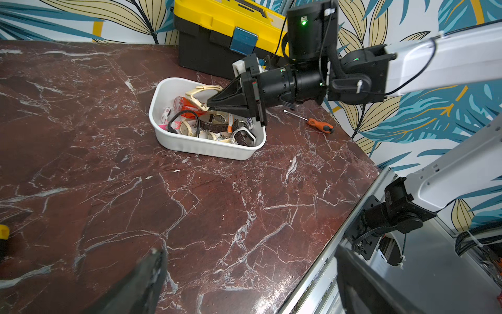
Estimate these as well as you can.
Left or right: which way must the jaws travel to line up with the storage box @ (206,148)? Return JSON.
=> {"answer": "left"}
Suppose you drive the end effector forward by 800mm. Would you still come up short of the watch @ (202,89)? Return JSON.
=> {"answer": false}
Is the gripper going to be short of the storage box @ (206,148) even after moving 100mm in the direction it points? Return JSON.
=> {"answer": true}
